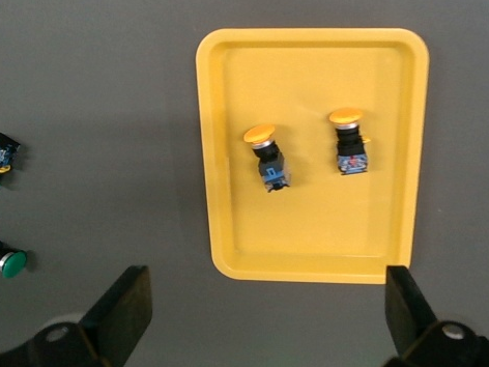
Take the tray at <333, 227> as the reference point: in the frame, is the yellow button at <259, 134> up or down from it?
up

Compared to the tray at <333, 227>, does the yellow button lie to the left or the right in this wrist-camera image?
left

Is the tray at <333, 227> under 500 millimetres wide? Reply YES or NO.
YES

